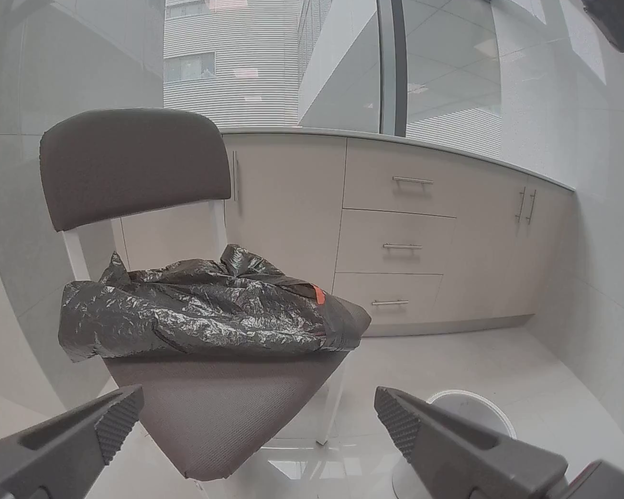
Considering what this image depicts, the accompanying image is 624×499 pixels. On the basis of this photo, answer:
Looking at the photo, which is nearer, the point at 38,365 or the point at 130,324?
the point at 130,324

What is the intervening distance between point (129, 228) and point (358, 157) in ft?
2.61

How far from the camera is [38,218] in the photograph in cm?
35.1

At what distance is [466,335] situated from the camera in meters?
1.14

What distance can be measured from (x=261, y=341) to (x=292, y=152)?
61.4cm

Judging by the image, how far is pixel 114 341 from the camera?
21.6 centimetres

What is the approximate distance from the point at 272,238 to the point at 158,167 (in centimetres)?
45.4

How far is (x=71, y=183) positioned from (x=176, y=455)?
403 mm

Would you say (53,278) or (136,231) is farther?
(136,231)

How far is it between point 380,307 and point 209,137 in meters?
0.83

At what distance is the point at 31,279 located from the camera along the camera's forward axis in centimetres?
32.7

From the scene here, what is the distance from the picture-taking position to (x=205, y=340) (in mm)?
243

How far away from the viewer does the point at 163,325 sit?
0.760ft

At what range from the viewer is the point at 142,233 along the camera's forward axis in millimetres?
709

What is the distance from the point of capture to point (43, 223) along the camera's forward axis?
367 millimetres

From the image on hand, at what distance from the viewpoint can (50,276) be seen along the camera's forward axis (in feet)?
1.27

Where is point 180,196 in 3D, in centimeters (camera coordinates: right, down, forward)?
(-26.0, -11.3, 44.9)

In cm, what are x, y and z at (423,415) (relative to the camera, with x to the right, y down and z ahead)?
(3.7, 5.0, 6.6)

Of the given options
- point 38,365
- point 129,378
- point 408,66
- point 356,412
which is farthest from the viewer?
point 408,66

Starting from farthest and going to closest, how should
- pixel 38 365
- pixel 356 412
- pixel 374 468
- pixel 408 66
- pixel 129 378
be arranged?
pixel 408 66, pixel 356 412, pixel 374 468, pixel 38 365, pixel 129 378

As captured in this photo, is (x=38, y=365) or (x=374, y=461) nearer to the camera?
(x=38, y=365)

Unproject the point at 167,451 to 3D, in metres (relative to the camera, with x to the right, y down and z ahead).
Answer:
(-0.116, 0.175, 0.145)

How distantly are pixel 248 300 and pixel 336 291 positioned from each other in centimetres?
59.3
